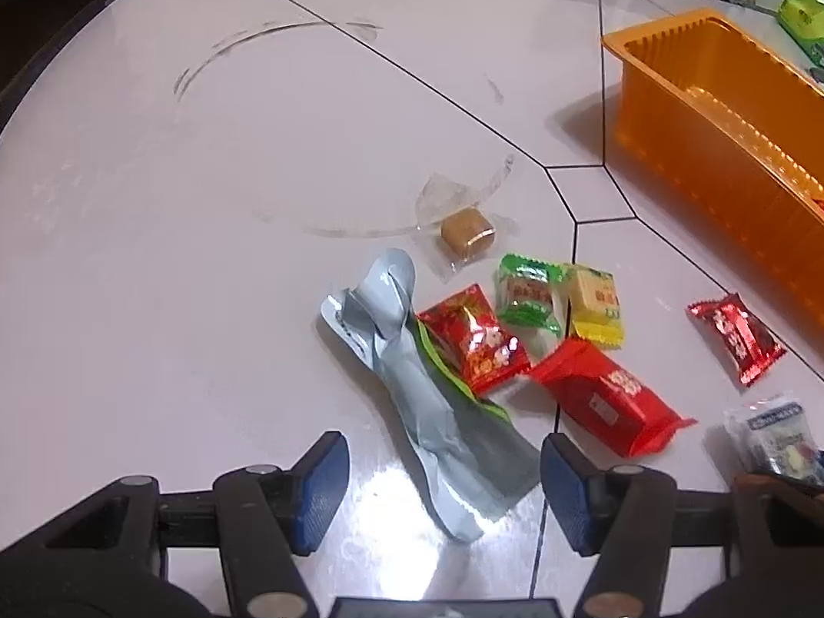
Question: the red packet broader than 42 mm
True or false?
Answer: False.

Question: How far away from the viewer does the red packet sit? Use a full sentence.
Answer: Relative to the camera, the red packet sits at a depth of 221 mm.

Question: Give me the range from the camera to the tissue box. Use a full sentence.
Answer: The range from the camera to the tissue box is 601 mm.

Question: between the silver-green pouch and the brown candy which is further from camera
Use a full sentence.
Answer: Between the silver-green pouch and the brown candy, the object deeper in the scene is the brown candy.

